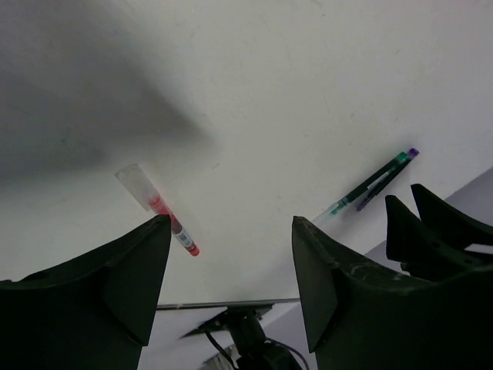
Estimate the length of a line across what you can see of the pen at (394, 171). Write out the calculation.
Physical size ~ 11.3 cm
Edge pixels: (357, 209), (416, 150)
Size in pixels = sqrt((416 - 357)**2 + (209 - 150)**2) = 83 px
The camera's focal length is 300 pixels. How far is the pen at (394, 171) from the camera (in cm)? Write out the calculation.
Distance from the camera = focal length * physical size / size in pixels = 300 * 11.3 / 83 = 40.8 cm
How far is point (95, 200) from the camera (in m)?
0.190
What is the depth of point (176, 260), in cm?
30.2
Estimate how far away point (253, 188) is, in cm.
26.4
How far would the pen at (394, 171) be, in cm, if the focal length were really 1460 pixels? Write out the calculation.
Distance from the camera = focal length * physical size / size in pixels = 1460 * 11.3 / 83 = 198.8 cm
